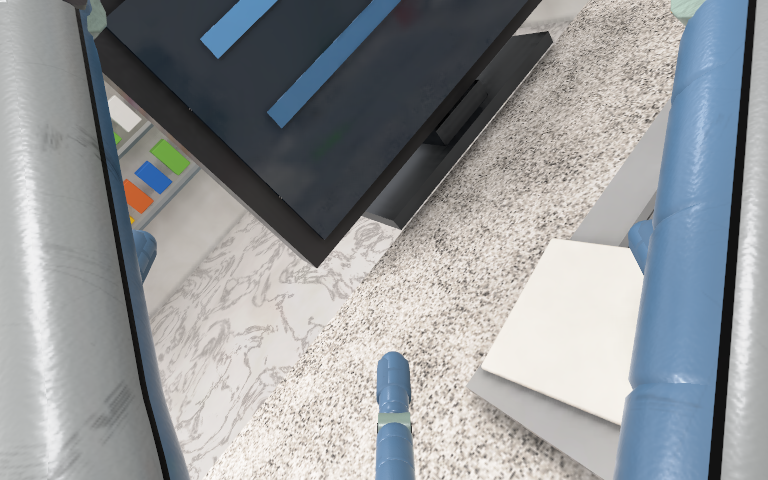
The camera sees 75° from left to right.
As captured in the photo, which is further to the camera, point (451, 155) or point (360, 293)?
point (451, 155)

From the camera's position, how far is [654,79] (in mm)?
730

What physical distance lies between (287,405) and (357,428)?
152 millimetres

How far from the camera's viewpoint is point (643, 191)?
571 millimetres

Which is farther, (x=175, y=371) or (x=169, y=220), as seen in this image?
(x=169, y=220)

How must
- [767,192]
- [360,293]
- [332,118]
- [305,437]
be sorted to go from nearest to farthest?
[767,192], [305,437], [332,118], [360,293]

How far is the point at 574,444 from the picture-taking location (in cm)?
44.1

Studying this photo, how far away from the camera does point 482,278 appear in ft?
2.221

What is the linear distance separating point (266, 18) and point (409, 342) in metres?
0.472

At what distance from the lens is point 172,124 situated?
63.7cm

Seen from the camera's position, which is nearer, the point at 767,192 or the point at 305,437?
the point at 767,192

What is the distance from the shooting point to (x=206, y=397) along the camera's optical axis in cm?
261.0

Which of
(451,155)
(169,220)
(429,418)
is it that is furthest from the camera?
(169,220)

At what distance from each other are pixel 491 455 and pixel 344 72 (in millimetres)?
547

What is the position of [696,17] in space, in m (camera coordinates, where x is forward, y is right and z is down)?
(0.061, 0.038, -0.027)

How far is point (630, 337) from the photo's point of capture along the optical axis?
0.461 meters

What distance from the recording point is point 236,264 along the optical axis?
3418 millimetres

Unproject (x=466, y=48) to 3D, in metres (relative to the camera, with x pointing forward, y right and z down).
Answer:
(0.854, 0.141, -0.327)

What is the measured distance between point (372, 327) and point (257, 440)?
23.5 cm

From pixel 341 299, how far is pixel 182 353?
1250 mm

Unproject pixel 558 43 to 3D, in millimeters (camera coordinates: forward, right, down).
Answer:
(947, 331, -373)

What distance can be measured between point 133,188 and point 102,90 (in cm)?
358.6

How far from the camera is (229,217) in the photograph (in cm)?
383.2
